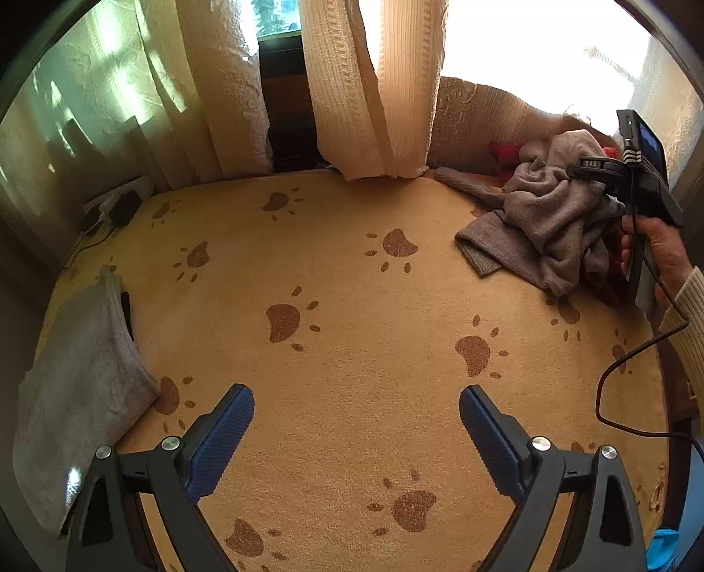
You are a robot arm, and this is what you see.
Find which of the crumpled grey garment located at <550, 220> and the power strip located at <139, 186> lies farther from the camera. Tell me briefly.
The power strip, I'd say.

The spot at pixel <415, 111> — depth? (in millimeters) No need to be exact. Answer in a sentence.
The spot at pixel <415, 111> sits about 229 millimetres away.

For this image, determine the depth of the paw-print blanket located at <352, 273>. (in millimeters) No need to be exact. Tell me briefly.
Looks like 299 millimetres.

I need to know if the spot at pixel <550, 312> is closer than 500 millimetres to the camera.
yes

The spot at pixel <330, 430>: more than 100 millimetres from the lens or not?
yes

